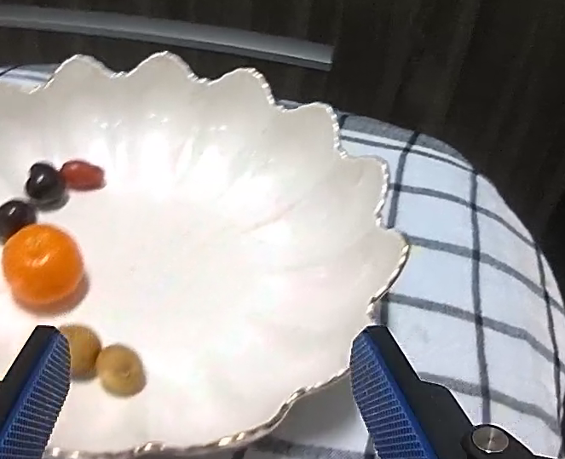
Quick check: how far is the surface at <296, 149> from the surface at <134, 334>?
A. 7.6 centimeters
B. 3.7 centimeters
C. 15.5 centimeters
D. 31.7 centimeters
C
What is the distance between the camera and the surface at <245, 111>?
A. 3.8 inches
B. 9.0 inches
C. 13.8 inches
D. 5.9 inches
C
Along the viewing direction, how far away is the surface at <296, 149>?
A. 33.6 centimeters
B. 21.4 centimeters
A
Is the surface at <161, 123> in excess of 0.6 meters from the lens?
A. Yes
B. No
B
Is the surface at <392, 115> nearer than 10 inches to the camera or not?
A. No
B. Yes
A
